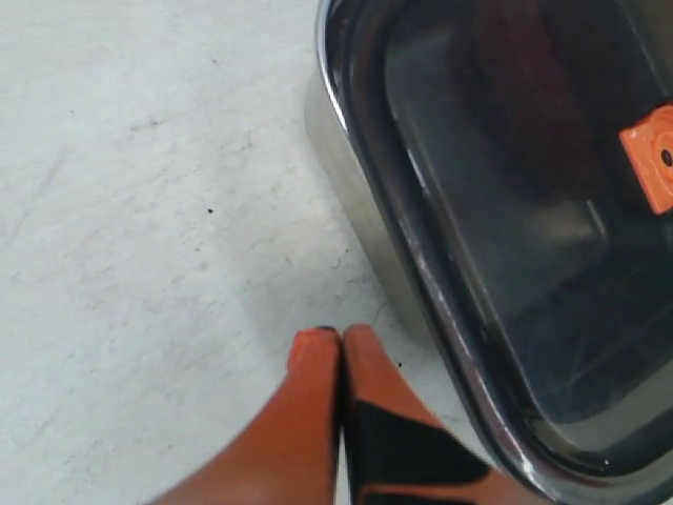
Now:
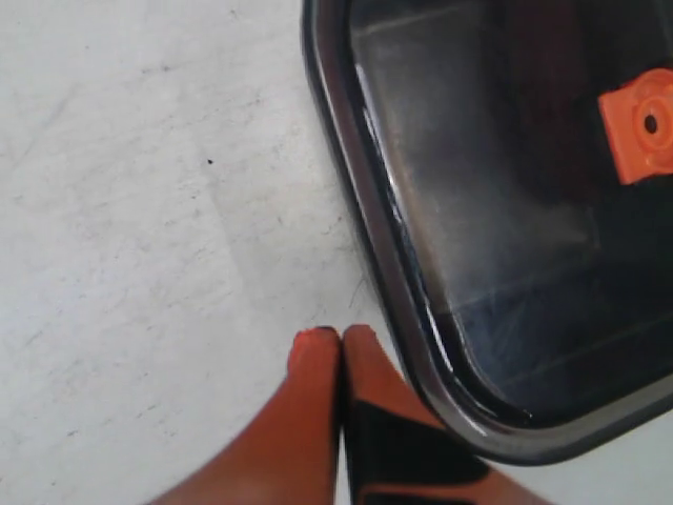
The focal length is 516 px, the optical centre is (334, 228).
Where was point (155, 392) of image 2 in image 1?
[182, 464]
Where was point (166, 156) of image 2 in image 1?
[165, 211]
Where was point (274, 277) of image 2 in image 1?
[291, 319]
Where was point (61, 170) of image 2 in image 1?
[57, 240]
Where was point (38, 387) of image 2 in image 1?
[55, 479]
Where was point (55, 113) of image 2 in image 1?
[44, 182]
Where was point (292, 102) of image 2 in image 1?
[284, 141]
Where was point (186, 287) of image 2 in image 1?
[202, 344]
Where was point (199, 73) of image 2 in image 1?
[188, 124]
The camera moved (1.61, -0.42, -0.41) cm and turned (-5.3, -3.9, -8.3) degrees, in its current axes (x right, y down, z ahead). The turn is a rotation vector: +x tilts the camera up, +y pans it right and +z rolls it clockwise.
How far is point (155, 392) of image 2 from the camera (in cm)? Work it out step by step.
Same point in image 1: (182, 464)
Lens distortion: small
With the camera's turn undone = (182, 464) rotated by (5.3, 3.9, 8.3) degrees = (197, 385)
Disparity in x = 197 − 155 = 42 px
Pixels from centre = 197 − 334 = -137 px
Depth = (focal length × move right − pixels from centre × move ahead) ÷ disparity = (516 × 1.61 − (-137) × (-0.41)) ÷ 42 = (830.76 − 56.17) ÷ 42 = 774.59 ÷ 42 = 18.4 cm
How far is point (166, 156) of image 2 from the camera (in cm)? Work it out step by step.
Same point in image 1: (165, 211)
Lens distortion: small
With the camera's turn undone = (165, 211) rotated by (5.3, 3.9, 8.3) degrees = (209, 142)
Disparity in x = 209 − 166 = 43 px
Pixels from centre = 209 − 334 = -125 px
Depth = (focal length × move right − pixels from centre × move ahead) ÷ disparity = (516 × 1.61 − (-125) × (-0.41)) ÷ 43 = (830.76 − 51.25) ÷ 43 = 779.51 ÷ 43 = 18.1 cm
